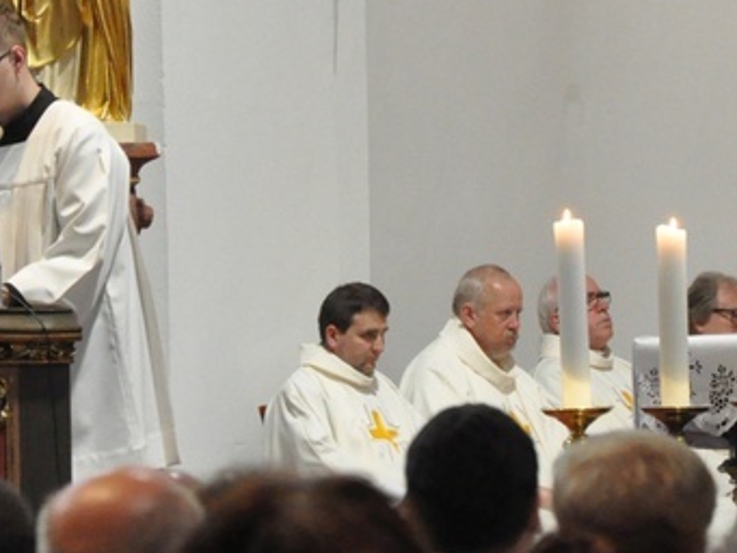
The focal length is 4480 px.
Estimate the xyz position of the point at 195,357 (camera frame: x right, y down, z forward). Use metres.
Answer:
(-0.71, 0.33, 18.55)

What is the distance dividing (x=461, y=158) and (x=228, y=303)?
8.20 ft

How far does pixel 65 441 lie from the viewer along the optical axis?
38.4 feet

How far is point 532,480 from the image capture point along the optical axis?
6969mm

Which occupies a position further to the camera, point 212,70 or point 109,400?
point 212,70

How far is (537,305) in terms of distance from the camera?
827 inches

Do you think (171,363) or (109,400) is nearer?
(109,400)

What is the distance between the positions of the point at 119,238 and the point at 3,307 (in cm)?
172

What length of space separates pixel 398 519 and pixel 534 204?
16.9 meters

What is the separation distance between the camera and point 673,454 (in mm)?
6683

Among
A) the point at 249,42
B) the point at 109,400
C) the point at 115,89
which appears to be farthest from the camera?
the point at 249,42

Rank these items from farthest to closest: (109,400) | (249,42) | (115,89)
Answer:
(249,42)
(115,89)
(109,400)

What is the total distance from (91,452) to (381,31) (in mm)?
8629

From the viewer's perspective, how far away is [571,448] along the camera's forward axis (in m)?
7.10

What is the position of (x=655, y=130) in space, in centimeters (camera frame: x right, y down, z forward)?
(134, -68, 2085)

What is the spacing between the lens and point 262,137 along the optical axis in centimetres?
1984

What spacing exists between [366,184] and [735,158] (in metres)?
1.93

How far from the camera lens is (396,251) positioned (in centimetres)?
2134

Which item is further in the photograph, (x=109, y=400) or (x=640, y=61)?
(x=640, y=61)

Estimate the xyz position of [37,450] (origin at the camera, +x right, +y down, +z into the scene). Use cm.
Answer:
(-84, 44, 1149)

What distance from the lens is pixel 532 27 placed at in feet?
69.7

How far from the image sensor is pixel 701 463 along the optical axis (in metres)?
6.70

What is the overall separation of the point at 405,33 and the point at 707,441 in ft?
31.6
